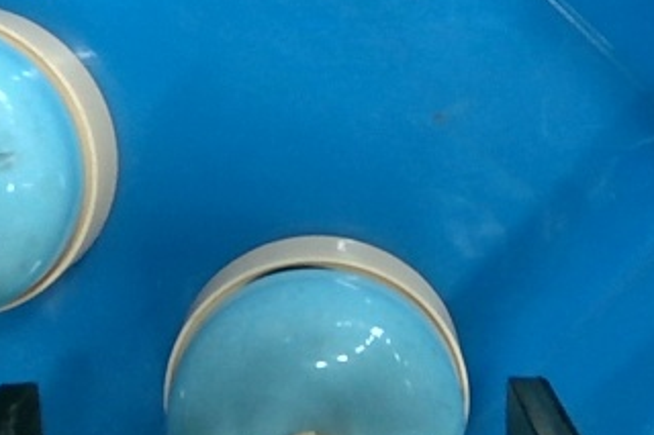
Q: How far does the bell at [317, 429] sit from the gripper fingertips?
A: 2.3 centimeters
